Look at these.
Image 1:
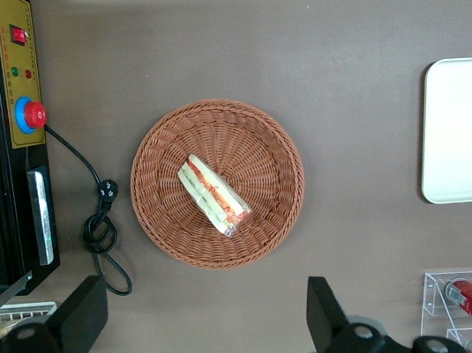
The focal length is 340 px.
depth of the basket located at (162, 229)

605 millimetres.

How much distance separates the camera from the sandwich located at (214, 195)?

535 millimetres.

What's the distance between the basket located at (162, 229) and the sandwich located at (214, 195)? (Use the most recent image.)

134 millimetres.

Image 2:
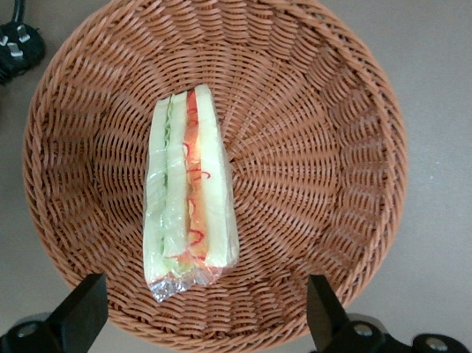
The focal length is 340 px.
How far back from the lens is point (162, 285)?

192 millimetres.

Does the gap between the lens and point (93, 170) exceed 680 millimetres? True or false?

False.

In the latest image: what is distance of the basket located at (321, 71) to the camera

263 millimetres.

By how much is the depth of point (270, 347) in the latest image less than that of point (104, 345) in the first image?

409 millimetres.

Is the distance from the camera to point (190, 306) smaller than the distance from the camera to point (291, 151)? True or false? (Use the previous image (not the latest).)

False.

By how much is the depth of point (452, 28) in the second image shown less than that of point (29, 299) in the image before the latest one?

374 millimetres.

